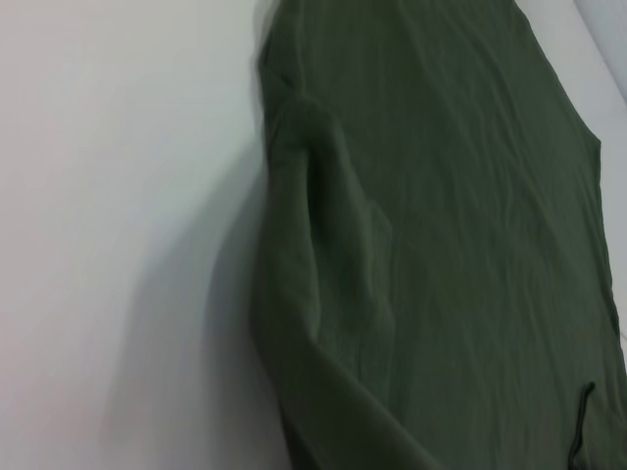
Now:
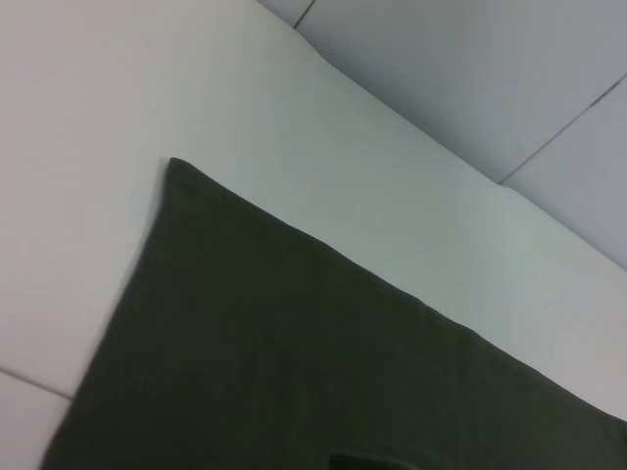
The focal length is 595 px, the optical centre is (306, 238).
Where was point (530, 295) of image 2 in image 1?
[556, 54]
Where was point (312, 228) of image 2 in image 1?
out of view
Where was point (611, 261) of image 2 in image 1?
[603, 61]
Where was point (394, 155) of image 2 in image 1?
out of view
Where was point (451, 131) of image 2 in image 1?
out of view
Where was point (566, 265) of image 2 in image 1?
[578, 46]
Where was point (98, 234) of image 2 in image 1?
out of view
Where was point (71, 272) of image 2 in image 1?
out of view
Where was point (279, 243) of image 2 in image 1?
out of view
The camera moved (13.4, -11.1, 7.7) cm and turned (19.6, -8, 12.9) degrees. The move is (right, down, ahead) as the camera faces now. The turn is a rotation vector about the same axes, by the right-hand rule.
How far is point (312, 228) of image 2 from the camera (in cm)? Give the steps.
Match in image 1: out of view, so can't triangulate
Estimated depth ≈ 49.0 cm
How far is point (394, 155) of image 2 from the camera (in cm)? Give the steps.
Match in image 1: out of view, so can't triangulate
Estimated depth ≈ 69.1 cm
